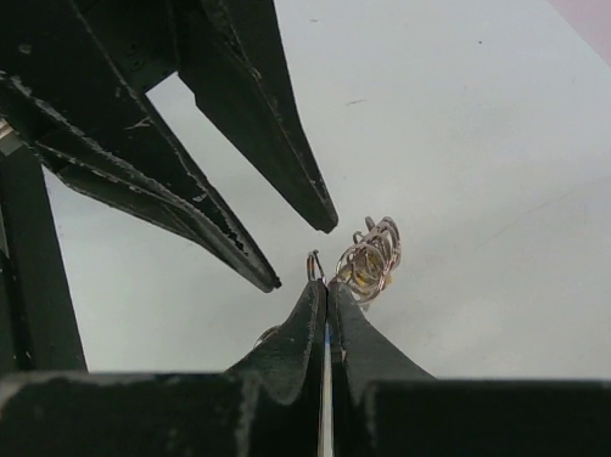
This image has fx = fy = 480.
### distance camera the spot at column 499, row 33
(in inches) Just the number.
24.5

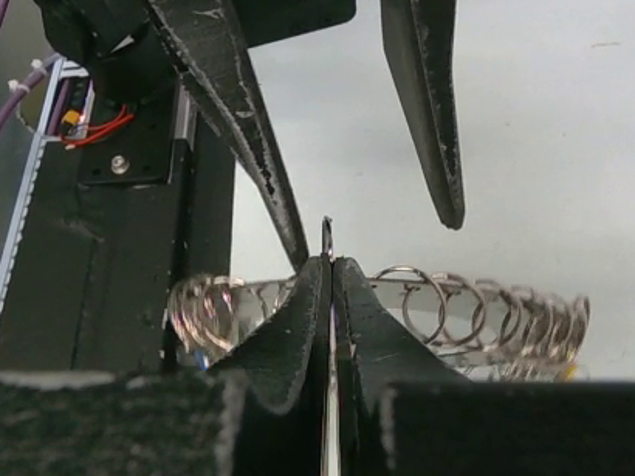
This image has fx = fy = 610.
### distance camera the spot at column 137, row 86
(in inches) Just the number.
18.4

